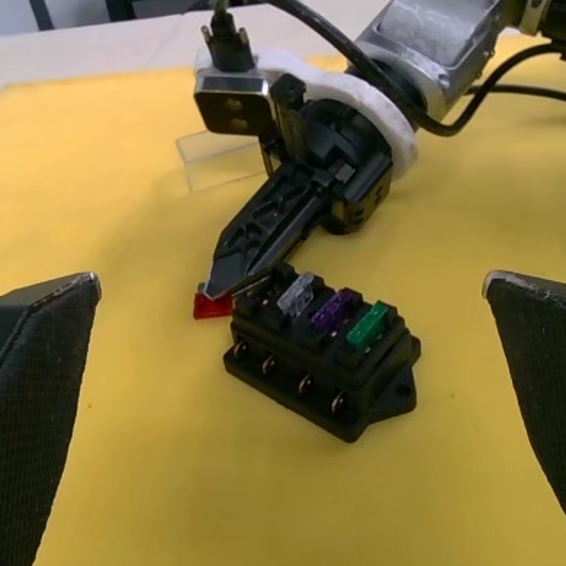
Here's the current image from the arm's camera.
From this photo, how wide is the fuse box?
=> I'd put it at 0.047 m.
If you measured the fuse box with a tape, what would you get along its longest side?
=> It's about 0.071 m long.
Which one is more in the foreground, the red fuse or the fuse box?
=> The fuse box, by the look of it.
